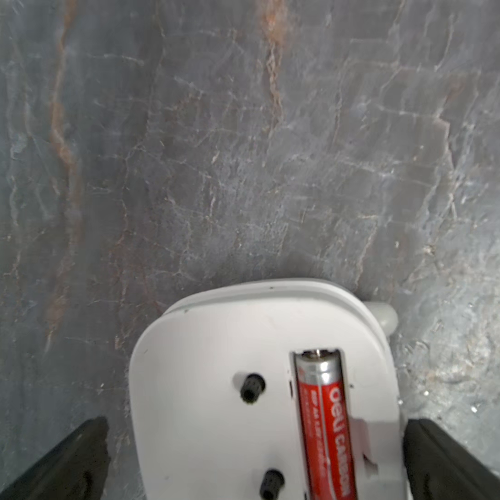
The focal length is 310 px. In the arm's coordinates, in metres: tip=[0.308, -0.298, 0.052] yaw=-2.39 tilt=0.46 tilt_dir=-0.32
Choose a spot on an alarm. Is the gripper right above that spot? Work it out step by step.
Alarm: at (234, 394)
Going straight down, the gripper lands at: (254, 431)
Gap right in the picture ≈ -0.007 m
Gap up in the picture ≈ 0.011 m
Picture right, in the arm's axes = (cos(yaw), sin(yaw)) = (cos(-2.39), sin(-2.39)) = (-0.731, -0.683)
Picture up, in the arm's axes = (-sin(yaw), cos(yaw)) = (0.683, -0.731)
Move = gap right × picture right + gap up × picture up = -0.007 × (-0.731, -0.683) + 0.011 × (0.683, -0.731) = (0.013, -0.003) m
New position = tip + move = (0.308, -0.298) + (0.013, -0.003) = (0.321, -0.301) m
Length of the move = √(0.013² + (-0.003)²) = 0.013 m
Lined up (within 0.02 m)? 0.013 < 0.02, so yes
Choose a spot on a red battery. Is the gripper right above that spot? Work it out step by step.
Red battery: at (328, 438)
Going straight down, the gripper lands at: (254, 431)
Gap right in the picture ≈ 0.023 m
Gap up in the picture ≈ 0.001 m
Picture right, in the arm's axes = (cos(yaw), sin(yaw)) = (cos(-2.39), sin(-2.39)) = (-0.731, -0.683)
Picture up, in the arm's axes = (-sin(yaw), cos(yaw)) = (0.683, -0.731)
Move = gap right × picture right + gap up × picture up = 0.023 × (-0.731, -0.683) + 0.001 × (0.683, -0.731) = (-0.016, -0.016) m
New position = tip + move = (0.308, -0.298) + (-0.016, -0.016) = (0.292, -0.314) m
Length of the move = √((-0.016)² + (-0.016)²) = 0.023 m
Lined up (within 0.02 m)? 0.023 ≥ 0.02, so no
